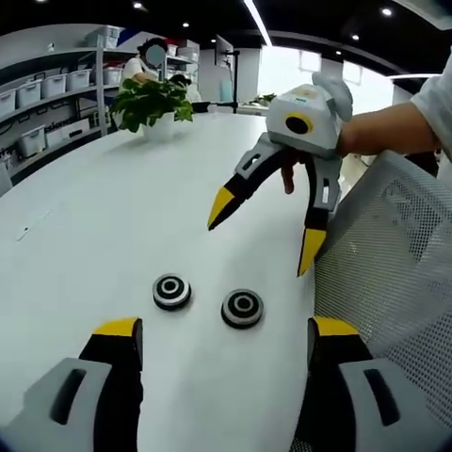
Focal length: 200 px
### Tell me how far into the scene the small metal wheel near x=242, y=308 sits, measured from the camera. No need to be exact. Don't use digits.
Nineteen centimetres

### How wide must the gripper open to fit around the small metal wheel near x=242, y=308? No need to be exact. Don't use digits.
Four centimetres

